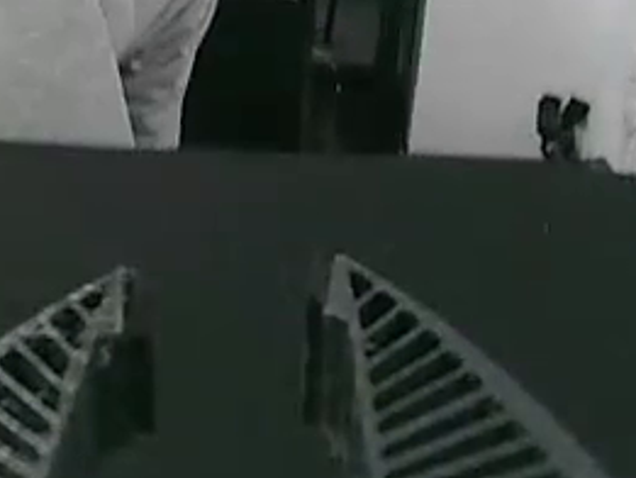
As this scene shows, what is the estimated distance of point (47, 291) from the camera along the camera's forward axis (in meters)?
0.359

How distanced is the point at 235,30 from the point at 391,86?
29.3 centimetres

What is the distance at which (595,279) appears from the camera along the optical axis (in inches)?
14.86

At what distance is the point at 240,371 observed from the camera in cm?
33.2

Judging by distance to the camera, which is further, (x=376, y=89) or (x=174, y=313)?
(x=376, y=89)

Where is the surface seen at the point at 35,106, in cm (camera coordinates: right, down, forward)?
(-15.6, -7.3, 59.7)

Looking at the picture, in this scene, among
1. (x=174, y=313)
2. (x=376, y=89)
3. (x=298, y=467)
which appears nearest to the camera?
(x=298, y=467)

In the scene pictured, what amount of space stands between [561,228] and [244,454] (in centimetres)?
15.6

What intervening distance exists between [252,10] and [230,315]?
0.828 metres

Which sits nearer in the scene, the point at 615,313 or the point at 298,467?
the point at 298,467

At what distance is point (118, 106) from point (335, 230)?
0.258 meters

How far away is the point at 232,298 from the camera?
36.1 cm

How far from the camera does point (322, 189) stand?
0.419 metres

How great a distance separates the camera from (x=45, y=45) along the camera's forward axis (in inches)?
23.26

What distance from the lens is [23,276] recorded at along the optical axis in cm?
36.5

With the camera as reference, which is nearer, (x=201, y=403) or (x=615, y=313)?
(x=201, y=403)

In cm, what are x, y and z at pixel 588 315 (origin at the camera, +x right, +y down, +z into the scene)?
(8.4, 2.3, 36.1)

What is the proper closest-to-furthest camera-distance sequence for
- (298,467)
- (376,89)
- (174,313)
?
1. (298,467)
2. (174,313)
3. (376,89)

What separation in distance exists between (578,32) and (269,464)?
1.044m

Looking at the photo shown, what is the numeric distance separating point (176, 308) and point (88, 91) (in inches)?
11.10

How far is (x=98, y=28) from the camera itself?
23.65 inches

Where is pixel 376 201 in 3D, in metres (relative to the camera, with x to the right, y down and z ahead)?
(0.022, -0.014, 0.412)

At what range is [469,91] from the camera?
54.75 inches
